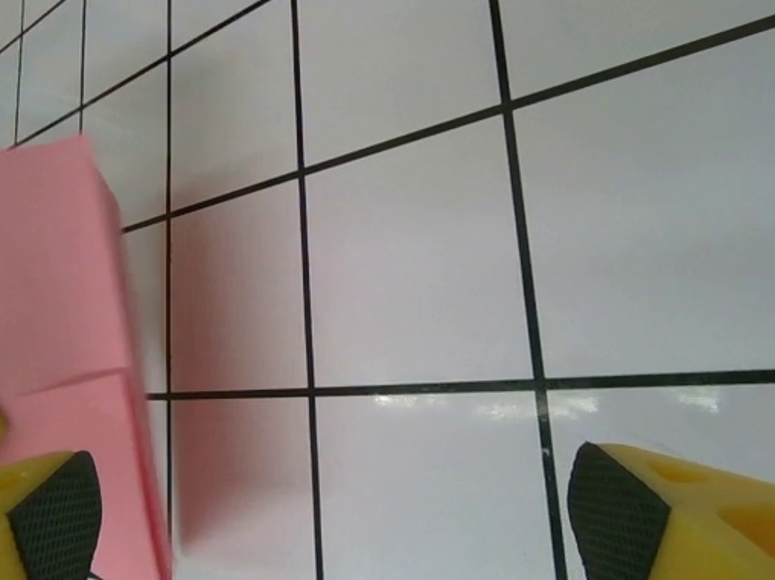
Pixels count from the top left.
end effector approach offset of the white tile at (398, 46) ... 7.9 inches
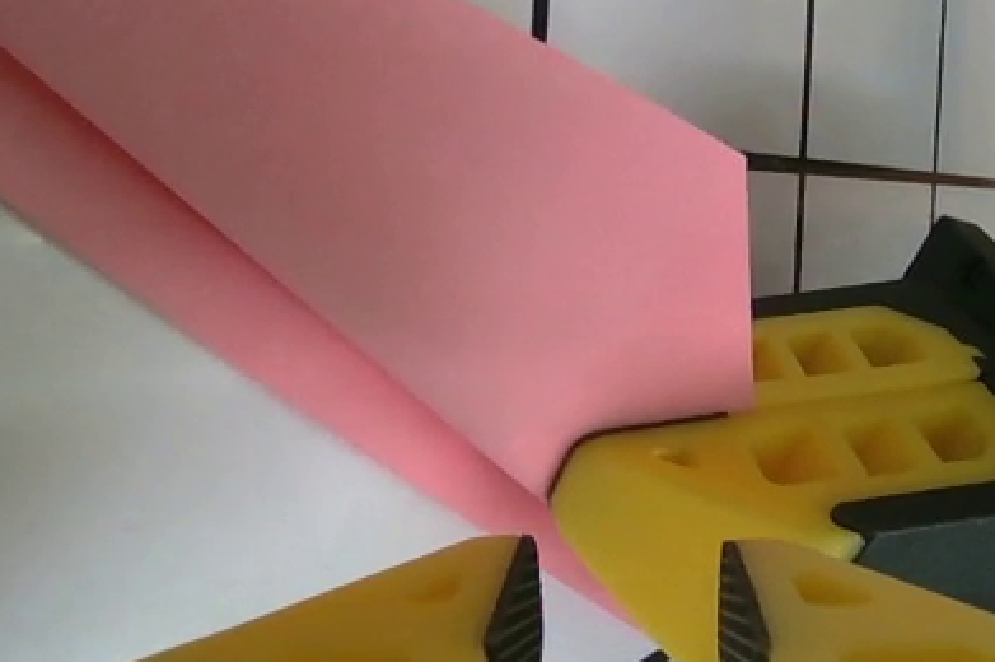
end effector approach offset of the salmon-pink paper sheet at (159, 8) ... 1.2 inches
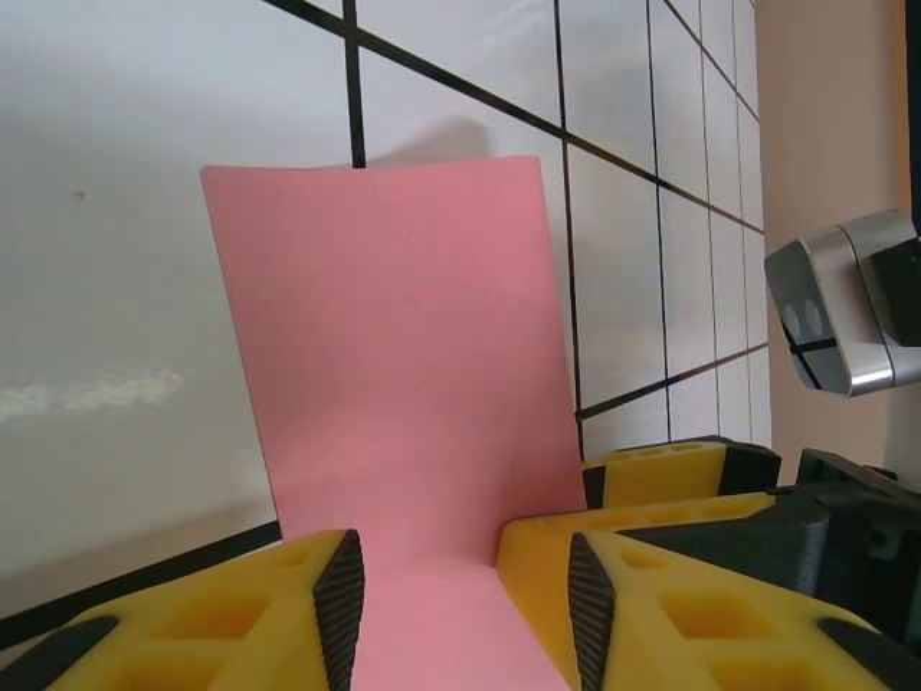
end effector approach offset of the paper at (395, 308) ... 2.0 inches
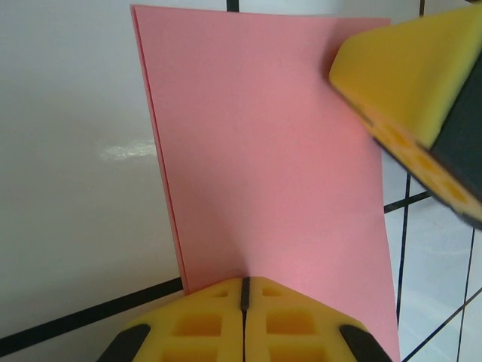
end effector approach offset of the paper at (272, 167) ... 0.7 inches
